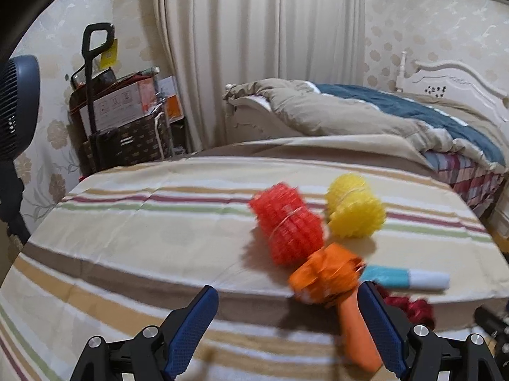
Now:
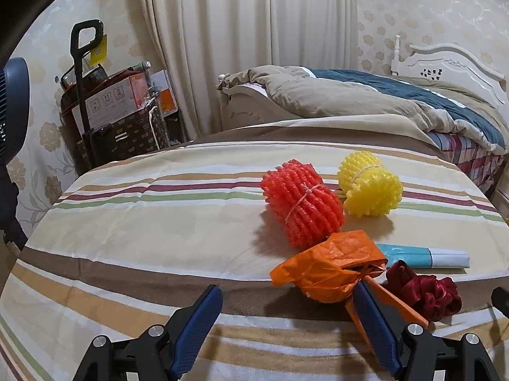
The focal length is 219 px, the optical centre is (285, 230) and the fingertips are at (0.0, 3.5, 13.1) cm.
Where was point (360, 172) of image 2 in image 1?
[346, 195]
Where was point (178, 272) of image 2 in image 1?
[173, 279]
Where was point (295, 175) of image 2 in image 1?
[281, 197]
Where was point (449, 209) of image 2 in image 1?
[436, 230]
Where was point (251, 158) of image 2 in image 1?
[248, 174]
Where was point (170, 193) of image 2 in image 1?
[169, 204]
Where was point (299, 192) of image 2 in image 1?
[282, 214]
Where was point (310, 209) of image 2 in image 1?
[290, 230]
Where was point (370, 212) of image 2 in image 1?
[354, 233]
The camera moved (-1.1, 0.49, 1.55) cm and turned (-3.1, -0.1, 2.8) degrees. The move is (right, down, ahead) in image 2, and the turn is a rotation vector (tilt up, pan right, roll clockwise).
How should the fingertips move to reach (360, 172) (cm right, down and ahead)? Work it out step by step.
Match in image 1: (346, 195)
Lens distortion: too large to triangulate
Depth by eye ≈ 18.4 cm
Right of the camera ≈ 6.8 cm
Down from the camera ≈ -5.2 cm
From the fingertips = (right, down, depth) − fingertips = (6.8, -5.2, 18.4) − (0.0, 3.5, 13.1) = (6.8, -8.7, 5.3) cm
Is that point where the fingertips would close? no
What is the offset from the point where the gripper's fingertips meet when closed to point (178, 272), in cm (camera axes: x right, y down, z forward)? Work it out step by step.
Match in image 1: (173, 279)
Lens distortion: too large to triangulate
Depth by eye ≈ 15.8 cm
Right of the camera ≈ -8.5 cm
Down from the camera ≈ 3.4 cm
From the fingertips = (right, down, depth) − fingertips = (-8.5, 3.4, 15.8) − (0.0, 3.5, 13.1) = (-8.5, -0.1, 2.7) cm
Is that point where the fingertips would close? no
